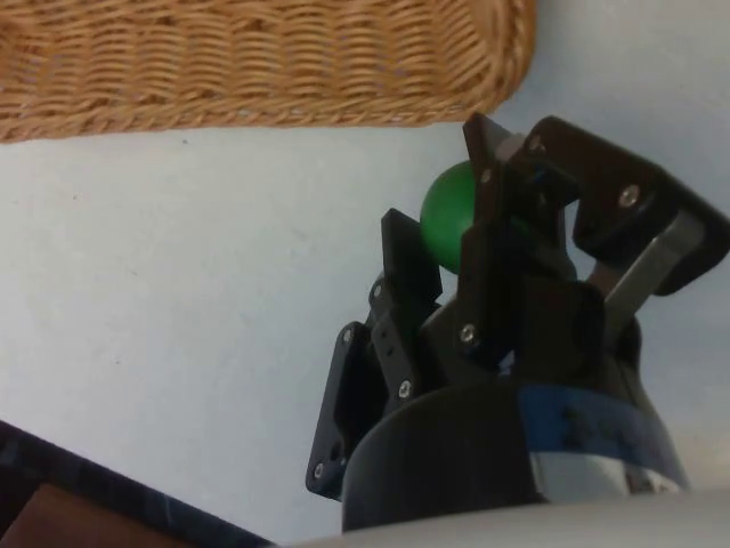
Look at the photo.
<question>Which sits in front relative to the camera, the spot at pixel (x=107, y=491) or the basket @ (x=262, y=56)? Format: JSON</question>
<answer>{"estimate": "basket @ (x=262, y=56)"}</answer>
<question>distance from camera to the spot at pixel (x=335, y=122), in cm? Format: JSON</question>
<answer>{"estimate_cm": 29.9}</answer>
<question>What distance is there between the spot at pixel (x=107, y=491) and the basket @ (x=262, y=56), in cm? Format: JSON</question>
<answer>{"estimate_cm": 69.9}</answer>
<question>is the spot at pixel (x=326, y=49) nearer to camera compared to the spot at pixel (x=219, y=259)
Format: JSON</question>
<answer>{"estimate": true}</answer>
